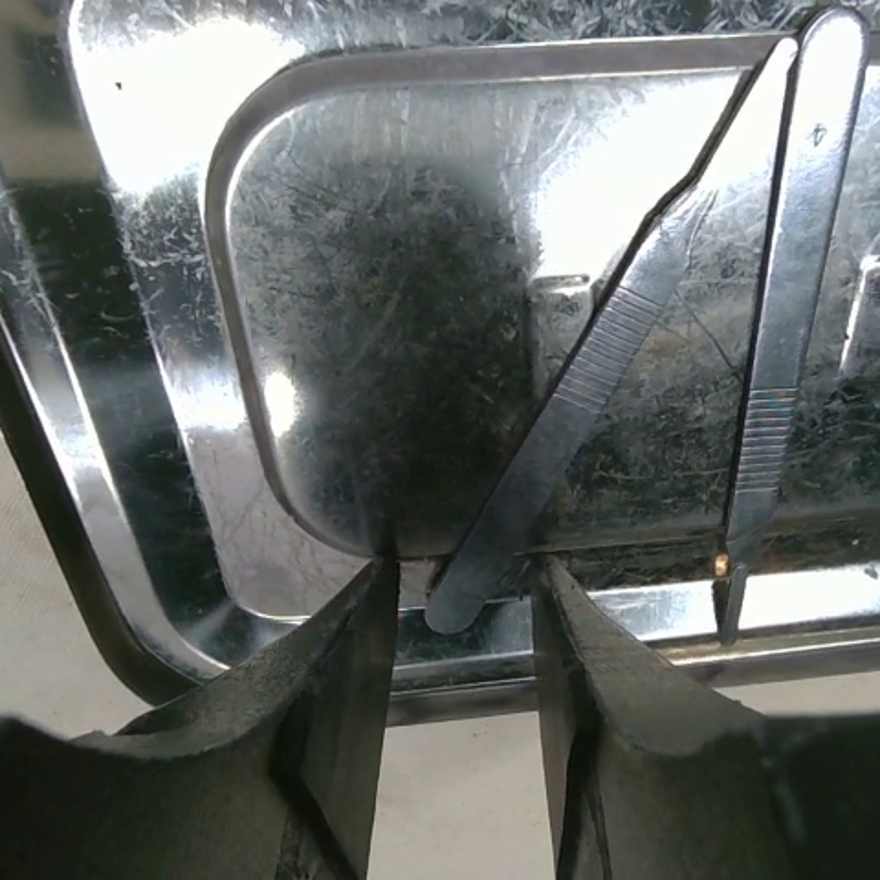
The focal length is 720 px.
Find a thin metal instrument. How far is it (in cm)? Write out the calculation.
Position in the image: (653, 264)
Edges: (440, 631), (787, 38)
Span in the image = √((787 - 440)² + (631 - 38)²) = 687 px
Physical span ≈ 12.5 cm
Distance from the camera = focal length × physical span / span in the image = 720 × 12.5 / 687 = 13.1 cm
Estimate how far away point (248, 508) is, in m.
0.137
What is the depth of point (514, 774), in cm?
18.3
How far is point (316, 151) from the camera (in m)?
0.108
